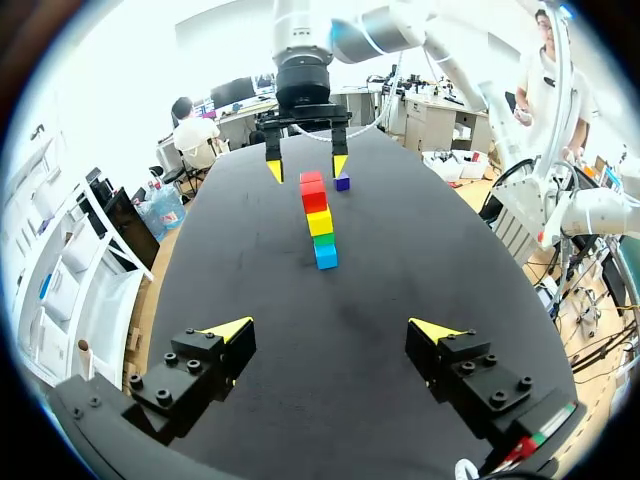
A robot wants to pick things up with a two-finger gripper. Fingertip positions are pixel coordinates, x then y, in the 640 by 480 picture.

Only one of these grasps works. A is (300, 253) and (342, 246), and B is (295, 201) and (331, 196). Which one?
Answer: B

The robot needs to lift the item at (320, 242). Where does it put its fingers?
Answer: [[296, 208], [333, 201]]

